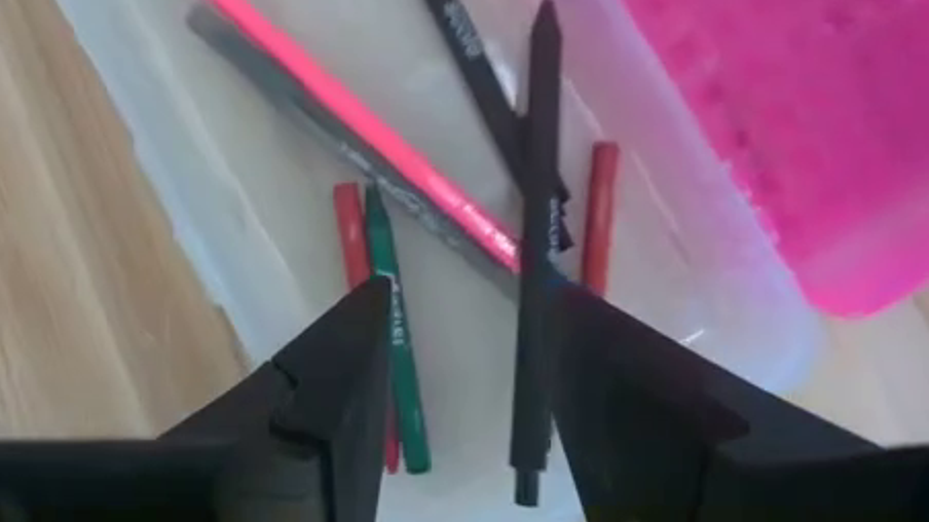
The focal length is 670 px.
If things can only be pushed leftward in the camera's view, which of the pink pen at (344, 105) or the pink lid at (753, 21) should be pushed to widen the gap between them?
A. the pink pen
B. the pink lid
A
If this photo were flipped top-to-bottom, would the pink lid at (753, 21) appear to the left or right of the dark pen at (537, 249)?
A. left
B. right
B
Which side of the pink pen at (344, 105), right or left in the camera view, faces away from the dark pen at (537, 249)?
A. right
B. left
B
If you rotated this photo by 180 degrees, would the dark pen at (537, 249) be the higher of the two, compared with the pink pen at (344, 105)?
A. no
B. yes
B
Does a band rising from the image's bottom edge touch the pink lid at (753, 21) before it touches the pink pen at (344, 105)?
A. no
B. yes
A
